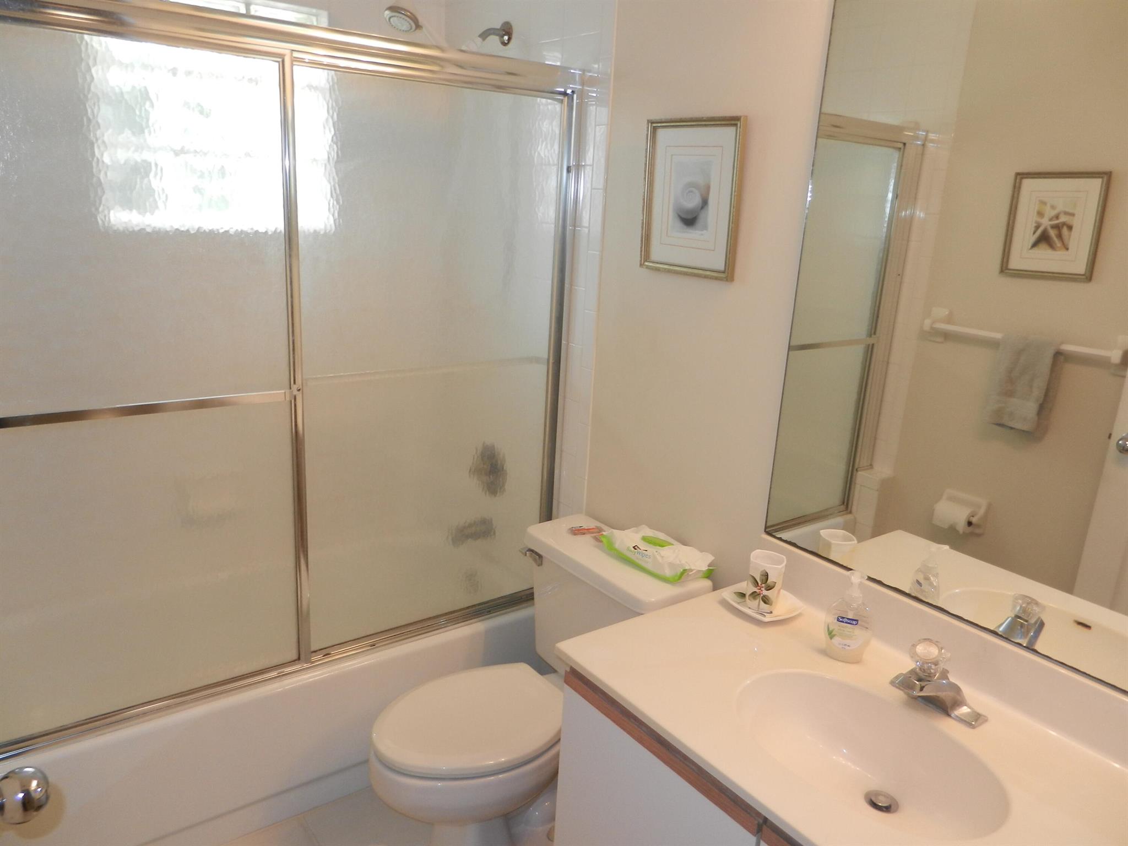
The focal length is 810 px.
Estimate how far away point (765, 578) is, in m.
1.607
